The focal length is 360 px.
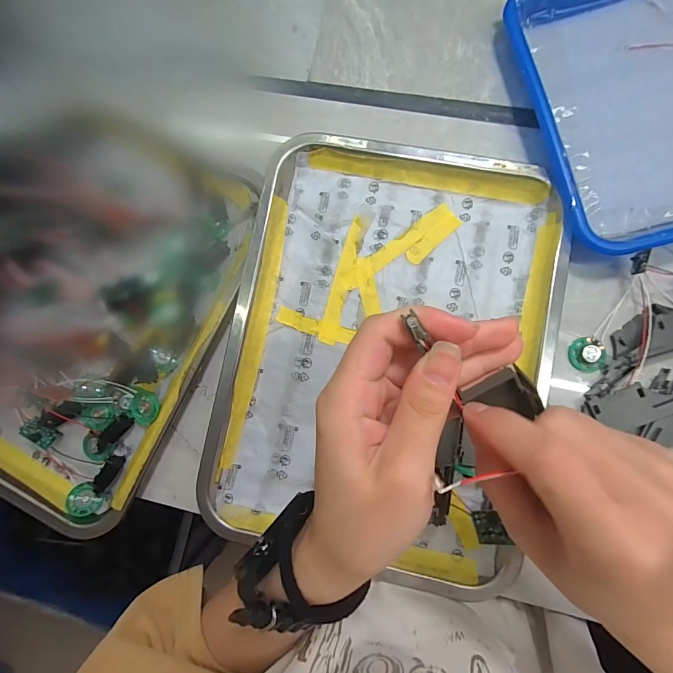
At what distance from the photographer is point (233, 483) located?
0.31m

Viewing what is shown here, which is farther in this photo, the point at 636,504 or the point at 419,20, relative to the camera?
the point at 419,20

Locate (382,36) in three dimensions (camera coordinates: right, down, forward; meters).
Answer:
(0.045, -0.291, 0.351)

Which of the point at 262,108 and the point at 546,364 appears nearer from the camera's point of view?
the point at 546,364

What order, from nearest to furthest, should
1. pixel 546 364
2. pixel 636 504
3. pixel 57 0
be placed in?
pixel 636 504
pixel 546 364
pixel 57 0

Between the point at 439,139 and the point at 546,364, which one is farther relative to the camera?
the point at 439,139

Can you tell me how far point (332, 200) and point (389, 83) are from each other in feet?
0.43

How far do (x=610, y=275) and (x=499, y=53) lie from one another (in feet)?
0.75

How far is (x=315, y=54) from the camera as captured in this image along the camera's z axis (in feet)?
1.17

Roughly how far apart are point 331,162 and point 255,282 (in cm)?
13.1

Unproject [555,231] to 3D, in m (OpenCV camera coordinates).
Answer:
(0.183, -0.088, 0.303)

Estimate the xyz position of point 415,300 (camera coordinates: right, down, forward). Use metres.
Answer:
(0.069, -0.032, 0.318)

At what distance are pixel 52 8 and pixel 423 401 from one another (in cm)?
68.9

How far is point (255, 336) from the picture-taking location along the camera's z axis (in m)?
0.32

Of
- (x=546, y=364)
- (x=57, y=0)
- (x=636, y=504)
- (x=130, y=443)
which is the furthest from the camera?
(x=57, y=0)

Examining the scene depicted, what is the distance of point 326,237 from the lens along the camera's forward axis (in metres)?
0.33

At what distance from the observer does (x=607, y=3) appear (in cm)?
32.3

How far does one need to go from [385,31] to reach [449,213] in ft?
0.64

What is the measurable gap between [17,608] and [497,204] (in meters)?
1.76

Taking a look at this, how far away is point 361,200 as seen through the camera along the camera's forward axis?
332mm

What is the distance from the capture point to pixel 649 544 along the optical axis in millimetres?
114

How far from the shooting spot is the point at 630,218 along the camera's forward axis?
300 millimetres

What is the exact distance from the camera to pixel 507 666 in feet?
0.76
